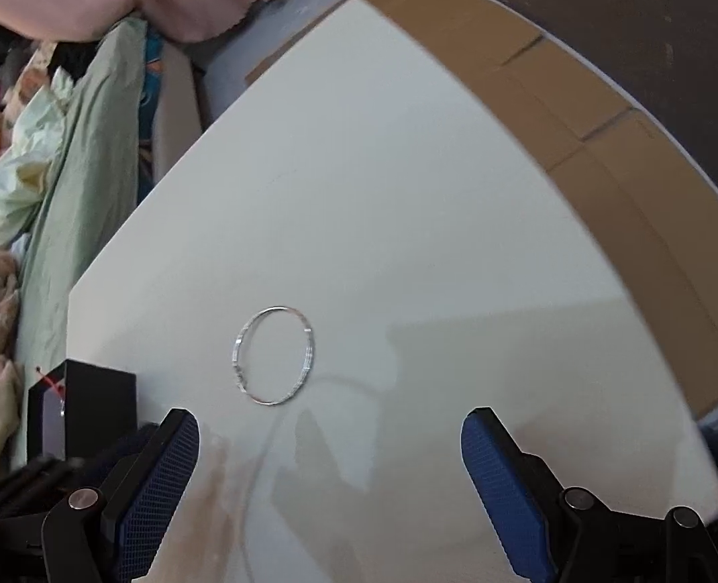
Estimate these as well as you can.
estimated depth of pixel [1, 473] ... 16.2 inches.
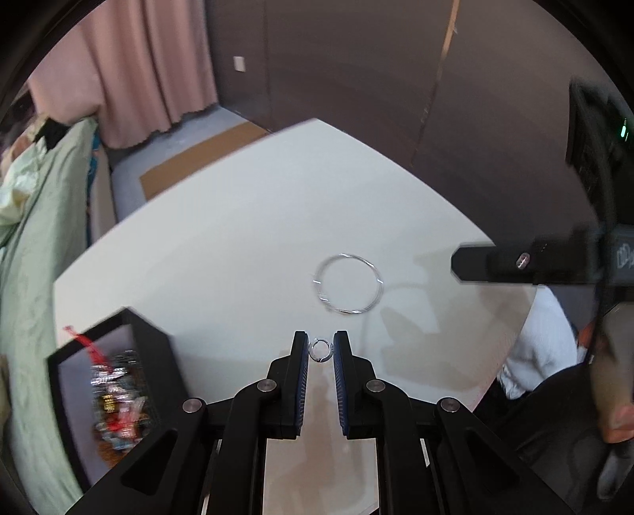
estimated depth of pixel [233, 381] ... 5.9 inches.
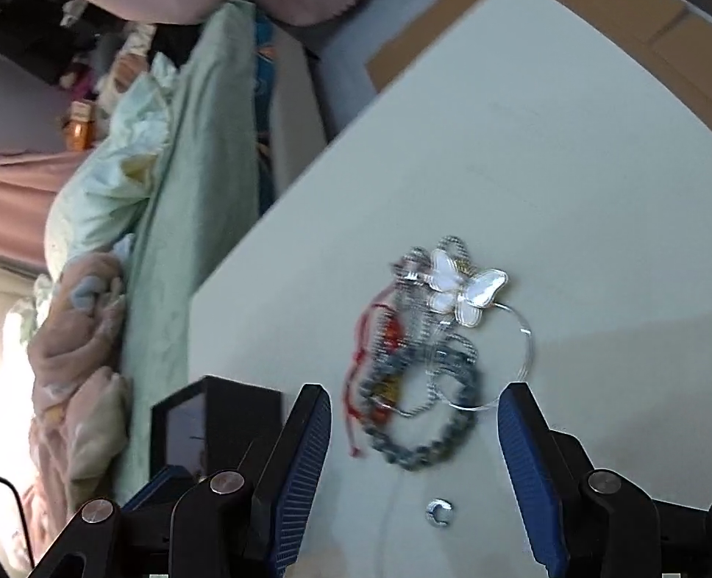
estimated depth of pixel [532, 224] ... 7.6 inches.
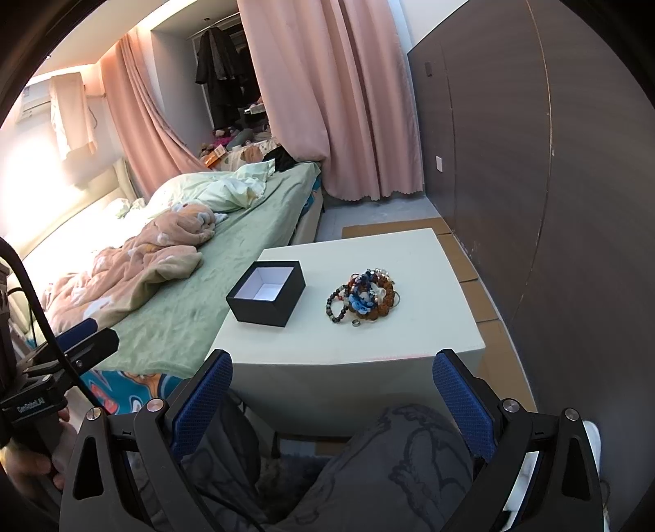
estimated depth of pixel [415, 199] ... 73.2 inches.
